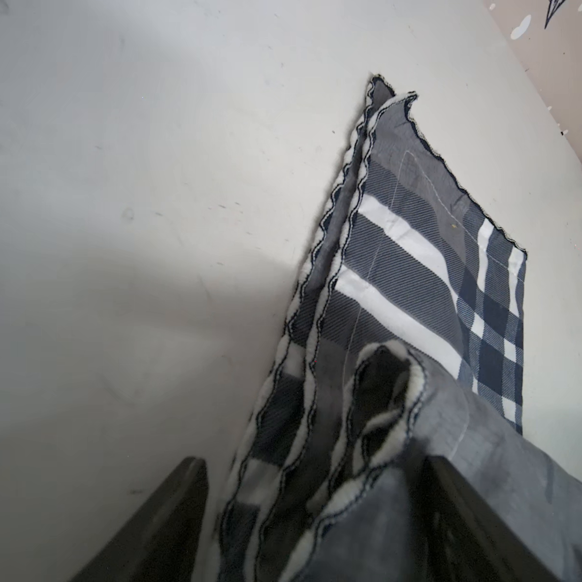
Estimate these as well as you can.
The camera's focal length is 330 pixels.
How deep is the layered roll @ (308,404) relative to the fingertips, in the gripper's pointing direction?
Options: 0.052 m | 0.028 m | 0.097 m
0.028 m
